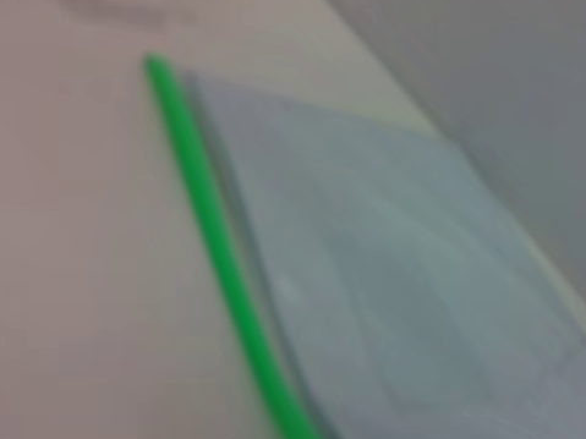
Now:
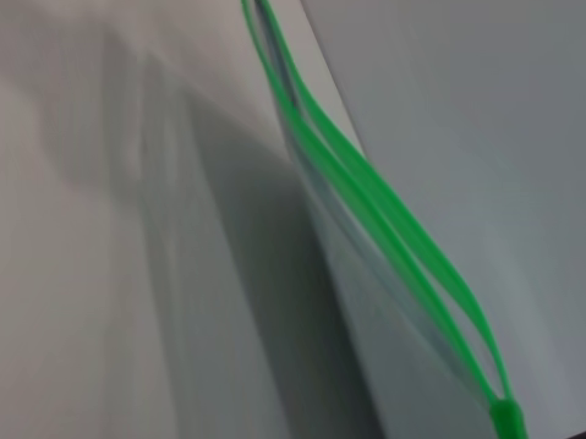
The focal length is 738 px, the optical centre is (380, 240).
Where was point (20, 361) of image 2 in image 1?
[173, 326]
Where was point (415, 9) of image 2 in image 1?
out of view
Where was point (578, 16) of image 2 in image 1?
out of view
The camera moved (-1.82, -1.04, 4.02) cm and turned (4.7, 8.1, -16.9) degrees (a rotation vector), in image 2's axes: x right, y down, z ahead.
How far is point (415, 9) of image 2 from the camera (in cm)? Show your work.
Same point in image 1: out of view, so can't triangulate
Depth ~ 50.1 cm
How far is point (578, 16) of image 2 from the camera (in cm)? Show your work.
Same point in image 1: out of view, so can't triangulate
Depth ~ 45.1 cm
